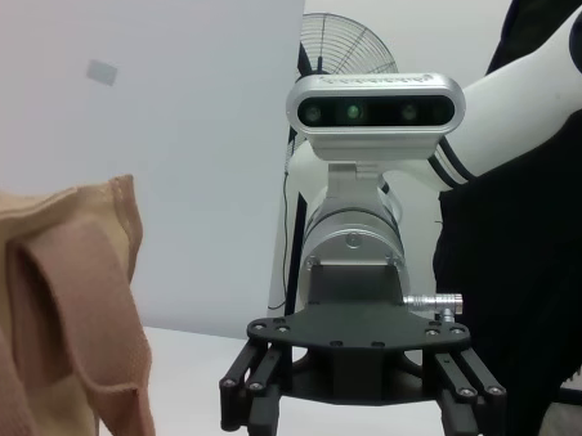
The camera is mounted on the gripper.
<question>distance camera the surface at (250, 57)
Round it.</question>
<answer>about 82 cm</answer>
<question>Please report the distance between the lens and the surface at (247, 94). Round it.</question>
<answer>about 83 cm</answer>
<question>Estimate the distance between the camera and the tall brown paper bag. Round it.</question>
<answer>I don't see the tall brown paper bag anywhere in the frame.</answer>
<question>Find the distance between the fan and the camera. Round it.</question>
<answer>about 295 cm</answer>
